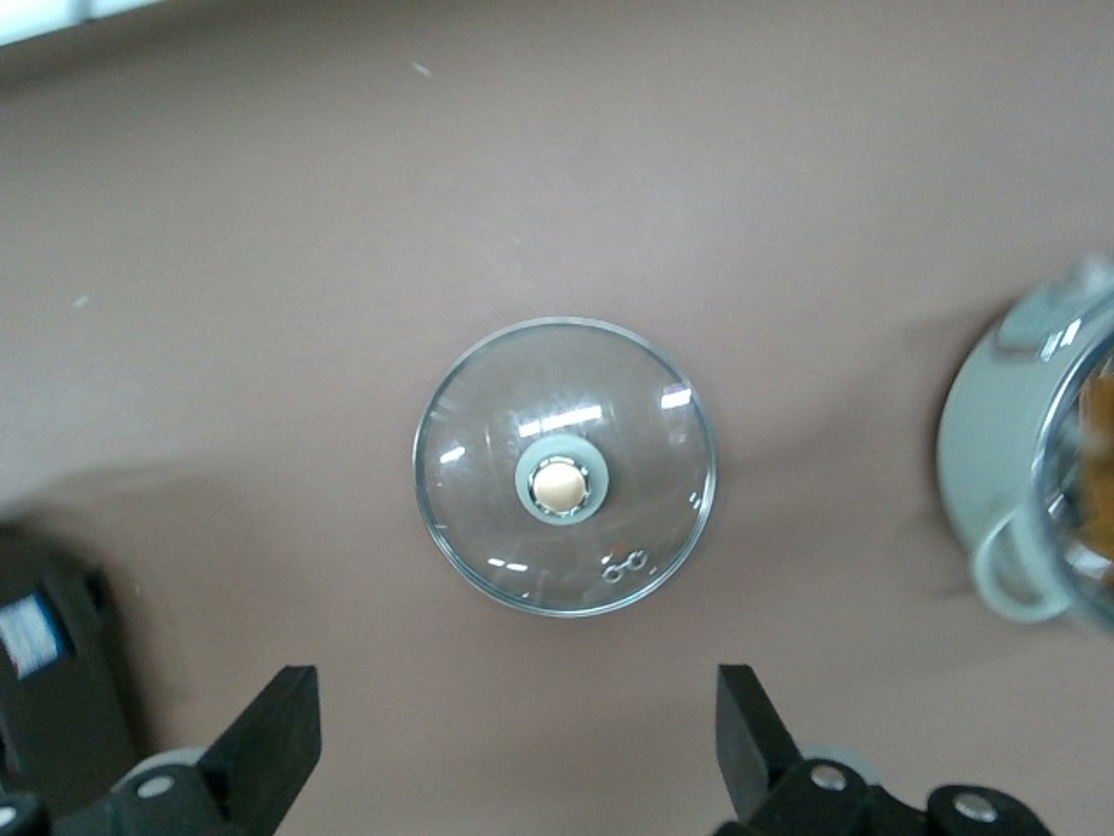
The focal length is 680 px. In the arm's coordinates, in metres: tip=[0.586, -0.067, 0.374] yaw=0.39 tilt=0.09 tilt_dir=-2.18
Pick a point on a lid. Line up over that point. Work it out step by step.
Lid: pixel (566, 448)
Going straight down, the gripper lands at: (583, 445)
Error right in the image ≈ -0.012 m
Error up in the image ≈ -0.001 m
Image right, in the arm's axes = (cos(yaw), sin(yaw)) = (cos(0.39), sin(0.39)) = (0.925, 0.380)
Image up, in the arm's axes = (-sin(yaw), cos(yaw)) = (-0.380, 0.925)
Move = error right * image right + error up * image up = -0.012 * (0.925, 0.380) + (-0.001) * (-0.380, 0.925) = (-0.011, -0.005) m
New position = tip + move = (0.586, -0.067) + (-0.011, -0.005) = (0.575, -0.072) m
Length of the move = sqrt((-0.011)^2 + (-0.005)^2) = 0.012 m
Lined up before the move (within 0.02 m)? 0.012 < 0.02, so yes
